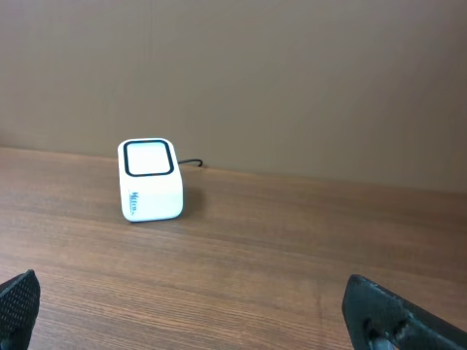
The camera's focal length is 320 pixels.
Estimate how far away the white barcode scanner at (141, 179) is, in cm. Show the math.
Actual size ≈ 9.0 cm
Endpoints: (119, 181), (180, 177)
Size in pixels = √((180 − 119)² + (181 − 177)²) = 61 px
Depth = focal length × actual size / size in pixels = 320 × 9.0 / 61 = 47.2 cm
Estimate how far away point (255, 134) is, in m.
0.612
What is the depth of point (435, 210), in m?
0.521
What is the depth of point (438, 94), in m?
0.519
